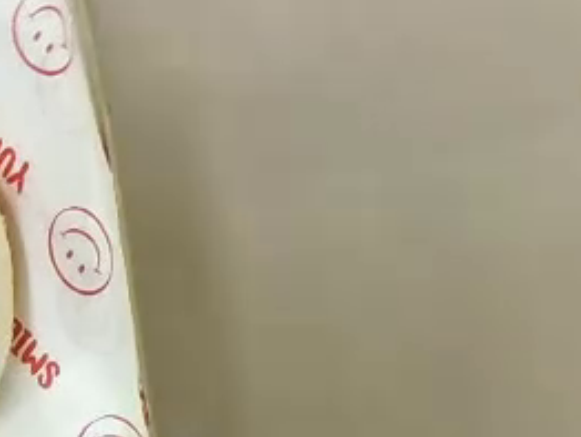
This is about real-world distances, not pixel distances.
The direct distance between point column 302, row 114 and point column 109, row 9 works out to 82 mm.
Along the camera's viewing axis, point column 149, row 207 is 296 mm out.
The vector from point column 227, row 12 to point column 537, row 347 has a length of 176 mm.
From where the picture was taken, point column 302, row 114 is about 296 mm away.
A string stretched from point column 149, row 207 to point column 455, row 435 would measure 151 mm.
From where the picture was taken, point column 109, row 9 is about 288 mm away.
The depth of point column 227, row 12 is 291 mm.
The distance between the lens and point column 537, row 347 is 309 mm.
